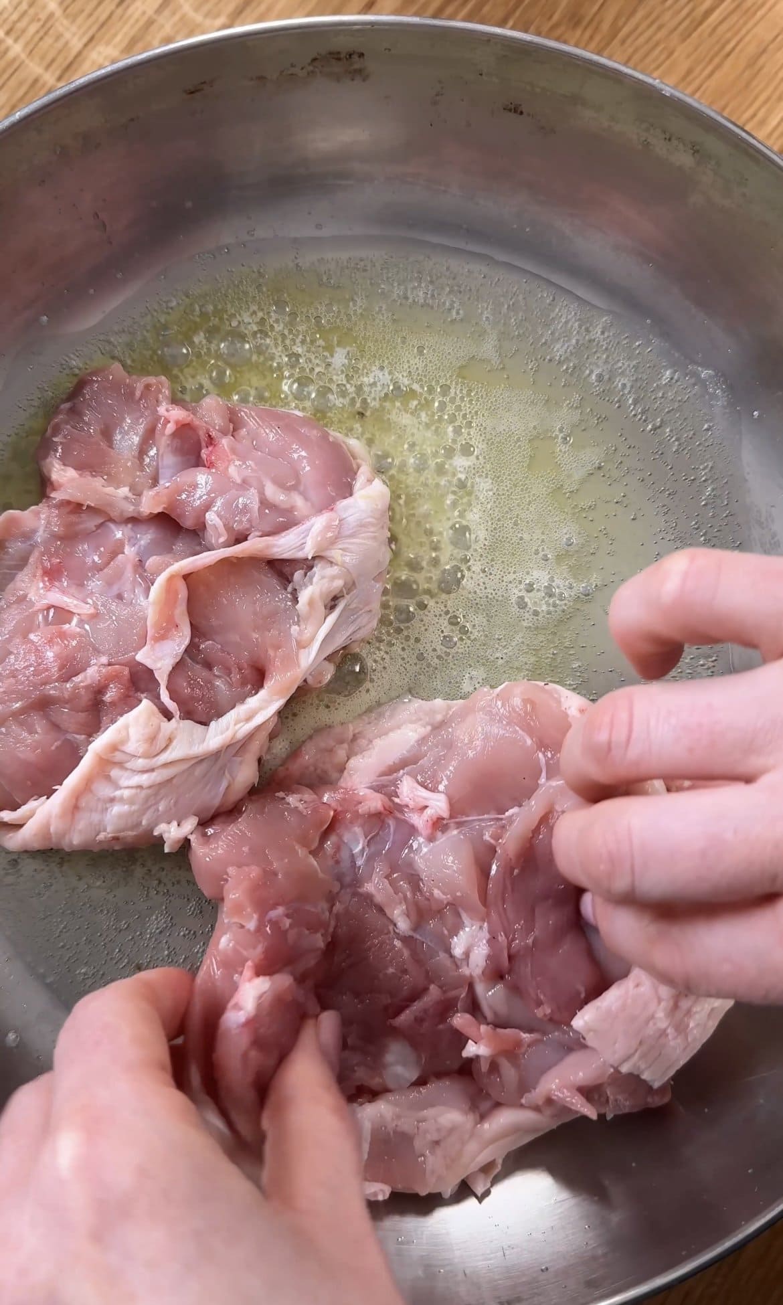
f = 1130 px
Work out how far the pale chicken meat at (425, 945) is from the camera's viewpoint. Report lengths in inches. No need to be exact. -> That's 10 inches.
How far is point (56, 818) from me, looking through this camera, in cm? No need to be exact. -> 27 centimeters from the camera.
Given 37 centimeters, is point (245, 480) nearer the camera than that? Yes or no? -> yes
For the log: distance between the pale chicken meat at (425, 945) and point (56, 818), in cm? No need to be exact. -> They're about 9 centimeters apart.
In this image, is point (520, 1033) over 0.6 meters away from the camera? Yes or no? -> no
